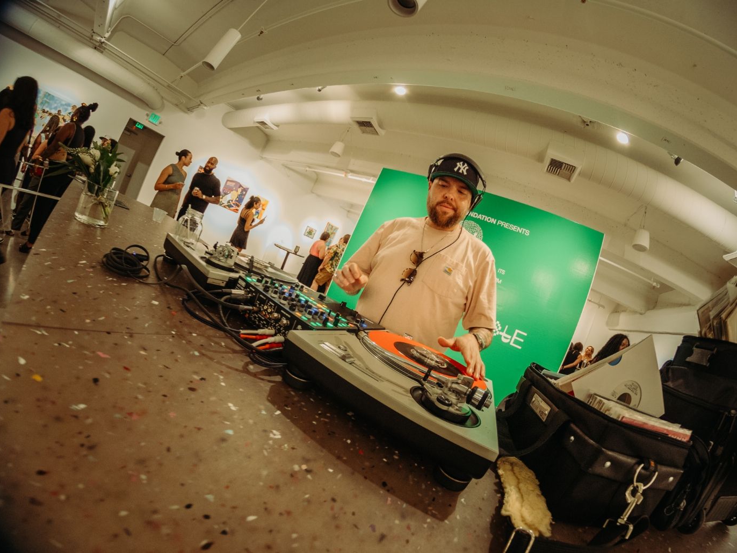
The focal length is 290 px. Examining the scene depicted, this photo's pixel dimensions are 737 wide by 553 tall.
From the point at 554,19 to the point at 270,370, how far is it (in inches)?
125

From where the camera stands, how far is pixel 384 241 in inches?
61.3

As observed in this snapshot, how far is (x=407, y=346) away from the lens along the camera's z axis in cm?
83

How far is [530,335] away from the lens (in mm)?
3401

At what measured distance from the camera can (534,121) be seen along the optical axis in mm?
3302

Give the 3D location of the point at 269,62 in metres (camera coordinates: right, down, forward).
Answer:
(-1.39, -3.10, 4.36)

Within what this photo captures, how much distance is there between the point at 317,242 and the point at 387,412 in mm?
6207

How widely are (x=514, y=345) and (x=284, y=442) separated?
11.9ft

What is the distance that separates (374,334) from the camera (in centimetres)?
82

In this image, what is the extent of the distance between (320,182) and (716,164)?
8813 mm

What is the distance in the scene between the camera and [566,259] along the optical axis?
3411 millimetres

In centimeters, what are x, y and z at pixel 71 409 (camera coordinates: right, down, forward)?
(-29, 13, 32)

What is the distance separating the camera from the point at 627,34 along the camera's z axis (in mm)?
1949

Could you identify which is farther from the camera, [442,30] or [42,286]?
[442,30]

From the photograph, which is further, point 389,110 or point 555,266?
point 389,110

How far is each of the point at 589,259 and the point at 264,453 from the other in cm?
424

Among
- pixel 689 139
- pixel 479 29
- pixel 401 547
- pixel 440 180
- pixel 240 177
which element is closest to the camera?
pixel 401 547

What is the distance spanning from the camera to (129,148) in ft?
24.1

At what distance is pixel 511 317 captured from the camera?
3.46 metres

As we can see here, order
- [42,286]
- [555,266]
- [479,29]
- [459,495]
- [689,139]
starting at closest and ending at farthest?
[459,495] < [42,286] < [689,139] < [479,29] < [555,266]

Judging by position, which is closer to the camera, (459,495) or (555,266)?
(459,495)

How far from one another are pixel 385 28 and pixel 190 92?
598 centimetres

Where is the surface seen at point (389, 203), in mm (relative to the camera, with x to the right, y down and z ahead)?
(358, -1115, 4444)
